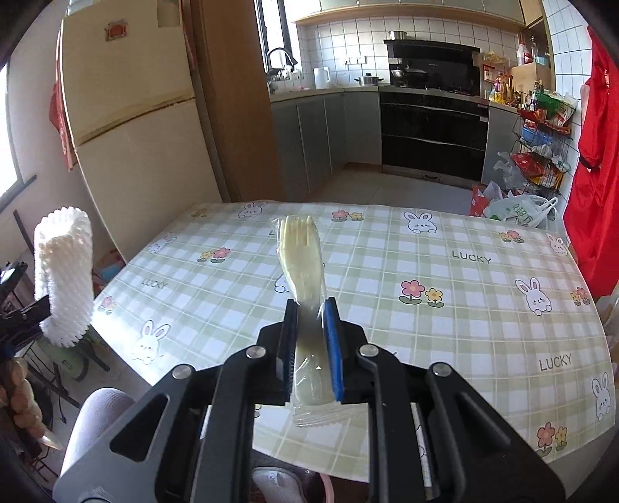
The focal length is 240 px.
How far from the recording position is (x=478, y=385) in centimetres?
22.0

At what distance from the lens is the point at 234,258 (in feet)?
1.663

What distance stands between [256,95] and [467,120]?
5.175 feet

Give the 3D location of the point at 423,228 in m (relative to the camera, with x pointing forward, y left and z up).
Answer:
(0.512, -0.265, 0.046)

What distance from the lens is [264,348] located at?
0.274ft

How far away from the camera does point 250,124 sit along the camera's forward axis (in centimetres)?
89.1

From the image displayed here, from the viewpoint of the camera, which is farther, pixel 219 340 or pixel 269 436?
pixel 219 340

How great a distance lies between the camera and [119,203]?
55.9 centimetres

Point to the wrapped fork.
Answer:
[302, 263]

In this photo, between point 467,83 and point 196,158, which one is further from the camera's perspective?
point 467,83

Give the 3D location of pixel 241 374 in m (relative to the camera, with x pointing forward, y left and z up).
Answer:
(0.068, 0.022, -0.041)

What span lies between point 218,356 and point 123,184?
620mm

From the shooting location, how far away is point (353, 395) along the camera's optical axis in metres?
0.069

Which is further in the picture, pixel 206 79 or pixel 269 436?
pixel 206 79

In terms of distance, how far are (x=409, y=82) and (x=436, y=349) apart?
208.4 centimetres

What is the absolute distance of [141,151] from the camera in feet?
1.882

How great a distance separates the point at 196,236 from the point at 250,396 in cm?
62.8

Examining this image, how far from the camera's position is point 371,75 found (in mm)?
1941
